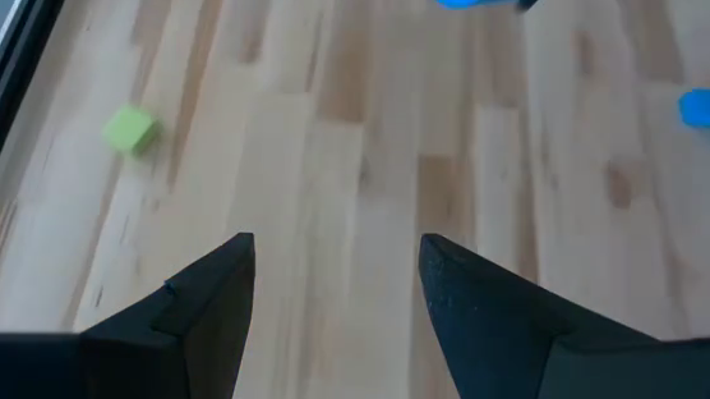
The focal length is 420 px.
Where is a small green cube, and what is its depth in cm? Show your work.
Pixel: (129, 133)
Endpoints: (115, 149), (146, 113)
Apparent span = sqrt((146 - 115)^2 + (149 - 113)^2) = 48 px
Real span ≈ 3.5 cm
Depth = focal length * real span / apparent span = 420 * 3.5 / 48 = 30.6 cm
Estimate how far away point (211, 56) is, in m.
0.352
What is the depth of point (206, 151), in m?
0.322
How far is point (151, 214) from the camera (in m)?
0.304
